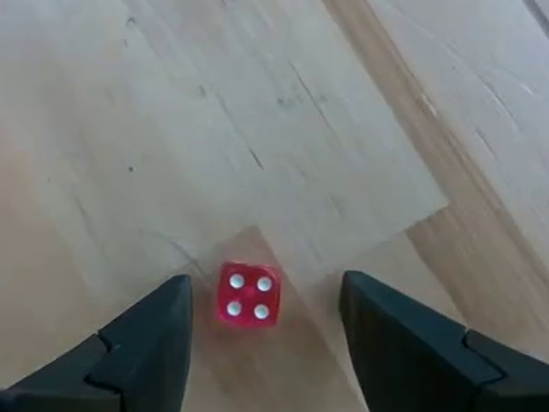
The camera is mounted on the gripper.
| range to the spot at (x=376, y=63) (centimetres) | 11.8 |
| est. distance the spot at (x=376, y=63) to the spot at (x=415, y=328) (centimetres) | 6.9 |
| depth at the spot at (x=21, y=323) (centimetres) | 10.7 |
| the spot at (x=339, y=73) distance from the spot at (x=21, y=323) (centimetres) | 10.1 |
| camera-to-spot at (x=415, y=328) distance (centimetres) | 7.7 |
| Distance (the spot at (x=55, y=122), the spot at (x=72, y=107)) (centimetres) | 0.6 |
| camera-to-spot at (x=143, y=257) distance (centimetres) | 11.0 |
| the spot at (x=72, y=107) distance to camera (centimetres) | 11.3 |
